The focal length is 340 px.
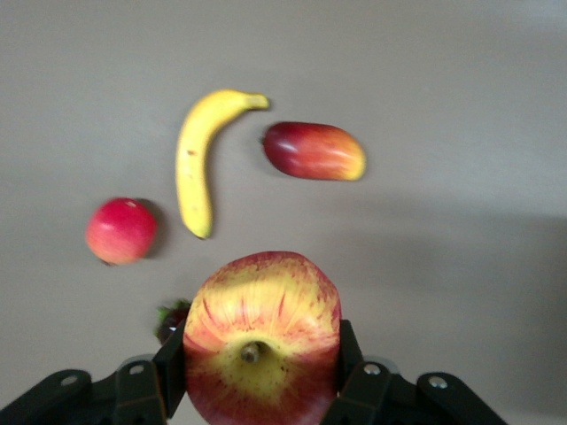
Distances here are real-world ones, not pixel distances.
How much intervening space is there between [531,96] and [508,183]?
10.8 cm

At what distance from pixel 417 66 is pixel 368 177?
5.80 inches

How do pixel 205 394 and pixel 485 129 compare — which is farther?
pixel 485 129

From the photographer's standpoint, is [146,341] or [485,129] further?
[146,341]

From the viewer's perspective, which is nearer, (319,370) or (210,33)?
(319,370)

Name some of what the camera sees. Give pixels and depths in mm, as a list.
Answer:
- apple [261,349]: 131 mm

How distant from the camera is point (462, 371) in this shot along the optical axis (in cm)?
46.4

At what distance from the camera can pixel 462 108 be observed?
0.424 meters

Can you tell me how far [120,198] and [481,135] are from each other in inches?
17.83

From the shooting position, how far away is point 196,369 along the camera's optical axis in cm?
13.0

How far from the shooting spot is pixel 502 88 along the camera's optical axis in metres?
0.419

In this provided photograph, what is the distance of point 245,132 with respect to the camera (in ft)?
1.432

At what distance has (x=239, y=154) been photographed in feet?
1.444

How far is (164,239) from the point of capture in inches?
17.95

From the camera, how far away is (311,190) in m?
0.442

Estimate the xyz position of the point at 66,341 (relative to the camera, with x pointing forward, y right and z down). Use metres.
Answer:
(0.477, -0.309, 0.175)

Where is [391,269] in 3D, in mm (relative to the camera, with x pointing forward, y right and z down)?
(451, 138, 70)

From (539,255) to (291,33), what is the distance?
16.74 inches
